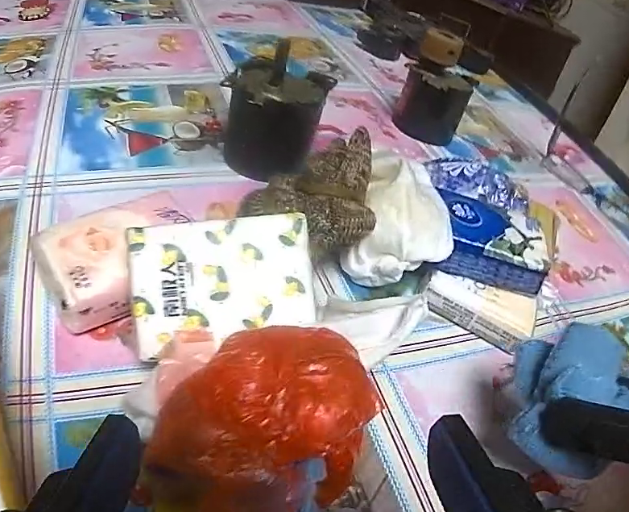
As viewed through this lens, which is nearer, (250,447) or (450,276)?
(250,447)

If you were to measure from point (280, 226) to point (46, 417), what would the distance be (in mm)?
124

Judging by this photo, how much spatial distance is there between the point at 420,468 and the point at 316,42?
0.498 m

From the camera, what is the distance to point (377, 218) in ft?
0.831

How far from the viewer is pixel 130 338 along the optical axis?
0.208 meters

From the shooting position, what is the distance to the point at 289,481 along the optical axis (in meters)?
0.125

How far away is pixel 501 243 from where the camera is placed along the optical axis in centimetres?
25.9

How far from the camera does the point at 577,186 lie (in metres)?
0.441

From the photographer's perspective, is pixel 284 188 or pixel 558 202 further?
pixel 558 202

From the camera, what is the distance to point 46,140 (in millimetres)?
300

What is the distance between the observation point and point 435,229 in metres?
0.252

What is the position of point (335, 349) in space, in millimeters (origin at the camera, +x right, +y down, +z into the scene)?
(6, 27, 144)

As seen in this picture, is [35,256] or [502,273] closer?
[35,256]

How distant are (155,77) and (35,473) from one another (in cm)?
34.4

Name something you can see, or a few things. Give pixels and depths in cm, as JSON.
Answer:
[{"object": "lemon-print tissue pack", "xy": [222, 282], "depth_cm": 19.1}, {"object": "blue tissue pack", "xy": [488, 238], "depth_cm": 26.0}, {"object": "white cloth", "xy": [399, 230], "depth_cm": 24.9}, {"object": "crumpled red plastic bag", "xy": [262, 407], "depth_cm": 12.6}, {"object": "pink tissue pack", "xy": [81, 274], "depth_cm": 19.5}]

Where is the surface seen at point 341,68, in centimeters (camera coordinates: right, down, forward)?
(3.1, -20.0, 50.2)

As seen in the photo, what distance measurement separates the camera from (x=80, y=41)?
1.433 ft

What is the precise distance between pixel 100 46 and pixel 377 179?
1.122 feet
